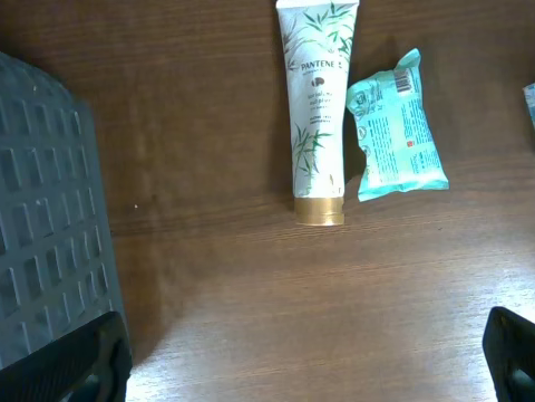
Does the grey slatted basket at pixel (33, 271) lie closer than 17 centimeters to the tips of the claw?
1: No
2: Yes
1
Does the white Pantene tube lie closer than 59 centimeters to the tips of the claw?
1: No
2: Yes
2
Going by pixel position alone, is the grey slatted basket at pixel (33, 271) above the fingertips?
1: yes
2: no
1
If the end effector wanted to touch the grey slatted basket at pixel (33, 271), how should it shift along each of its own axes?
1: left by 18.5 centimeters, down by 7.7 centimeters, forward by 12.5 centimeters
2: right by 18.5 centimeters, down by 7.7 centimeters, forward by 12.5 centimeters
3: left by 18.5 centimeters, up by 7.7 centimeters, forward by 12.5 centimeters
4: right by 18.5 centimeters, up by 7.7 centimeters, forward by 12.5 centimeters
1
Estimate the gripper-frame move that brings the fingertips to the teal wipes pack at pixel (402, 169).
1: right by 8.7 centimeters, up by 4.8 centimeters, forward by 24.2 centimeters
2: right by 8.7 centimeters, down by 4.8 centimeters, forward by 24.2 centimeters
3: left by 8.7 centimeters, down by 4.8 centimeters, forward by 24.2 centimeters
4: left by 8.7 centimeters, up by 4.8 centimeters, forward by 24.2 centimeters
2
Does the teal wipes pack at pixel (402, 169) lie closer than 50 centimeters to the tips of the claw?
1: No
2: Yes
2
